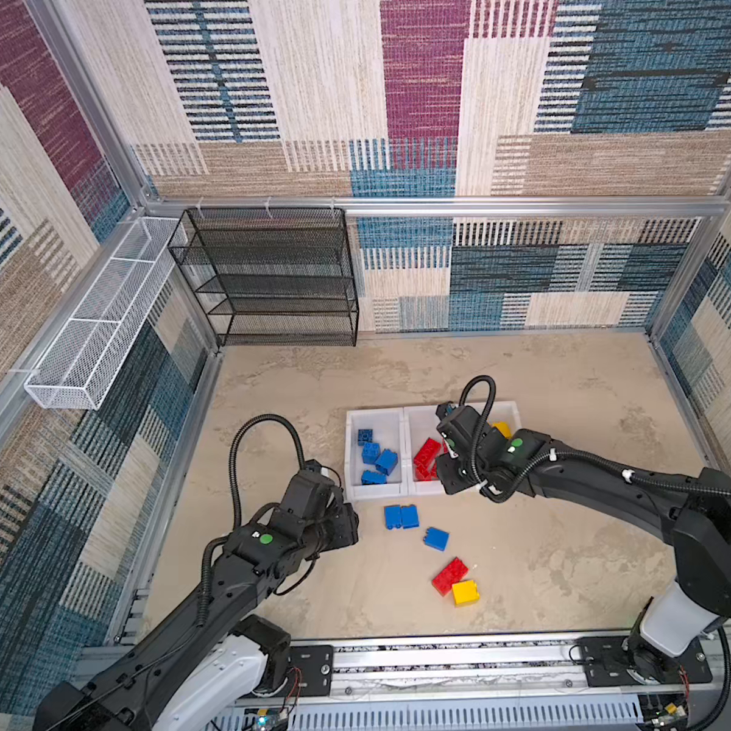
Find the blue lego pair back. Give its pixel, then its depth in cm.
(402, 518), 89.7 cm
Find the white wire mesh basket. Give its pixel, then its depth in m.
(88, 353), 0.738 m
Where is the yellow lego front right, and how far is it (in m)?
(466, 591), 0.806 m
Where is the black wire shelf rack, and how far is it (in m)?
(262, 276), 1.114 m
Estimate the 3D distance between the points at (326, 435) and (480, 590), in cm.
45.7
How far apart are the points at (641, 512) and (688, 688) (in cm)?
44.6
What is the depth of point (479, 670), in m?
0.759
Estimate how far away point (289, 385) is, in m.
1.139
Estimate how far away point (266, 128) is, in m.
0.848
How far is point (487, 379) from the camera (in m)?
0.722
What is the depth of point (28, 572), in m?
0.675
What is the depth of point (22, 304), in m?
0.671
